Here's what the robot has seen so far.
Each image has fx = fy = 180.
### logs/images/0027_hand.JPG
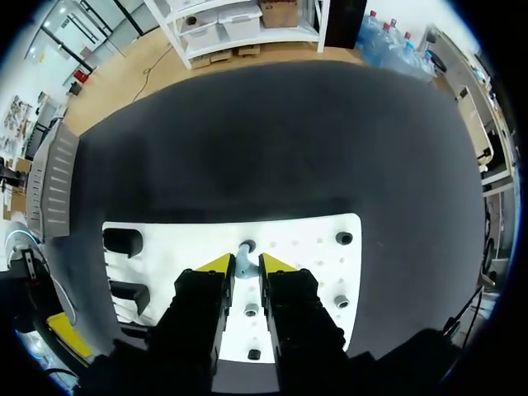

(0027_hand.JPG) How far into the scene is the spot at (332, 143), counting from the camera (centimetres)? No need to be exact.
Approximately 15 cm.

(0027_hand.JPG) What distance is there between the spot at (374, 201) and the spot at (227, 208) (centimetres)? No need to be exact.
Approximately 14 cm.

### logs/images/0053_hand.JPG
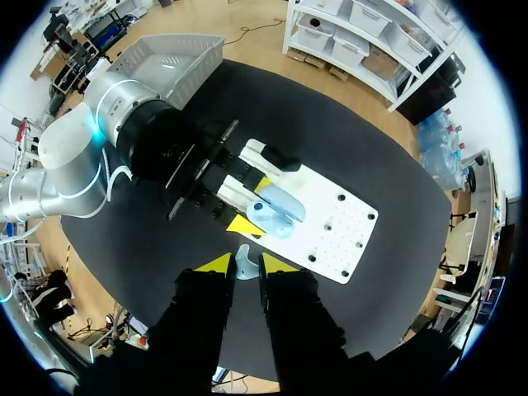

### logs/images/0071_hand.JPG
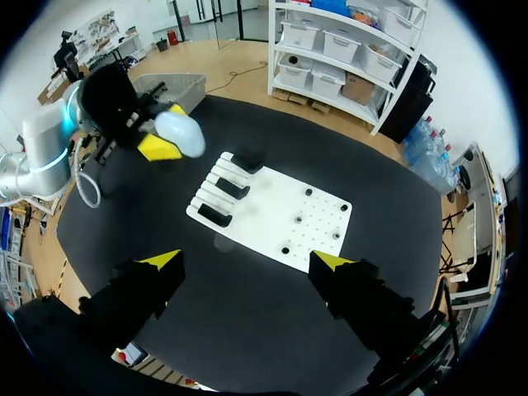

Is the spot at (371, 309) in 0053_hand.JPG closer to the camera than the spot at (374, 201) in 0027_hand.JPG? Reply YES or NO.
NO.

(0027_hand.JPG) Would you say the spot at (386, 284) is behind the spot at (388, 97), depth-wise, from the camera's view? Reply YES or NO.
NO.

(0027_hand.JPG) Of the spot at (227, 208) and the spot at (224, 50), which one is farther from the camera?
The spot at (224, 50).

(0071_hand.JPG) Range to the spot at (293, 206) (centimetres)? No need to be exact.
Approximately 32 cm.

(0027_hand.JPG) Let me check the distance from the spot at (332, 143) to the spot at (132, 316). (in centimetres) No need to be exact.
Approximately 32 cm.

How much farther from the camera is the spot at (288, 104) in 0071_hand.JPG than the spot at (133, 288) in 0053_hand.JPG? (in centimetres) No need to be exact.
128 cm.

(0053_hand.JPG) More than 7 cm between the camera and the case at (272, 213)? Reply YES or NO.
YES.

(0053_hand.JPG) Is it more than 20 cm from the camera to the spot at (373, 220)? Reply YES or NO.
YES.

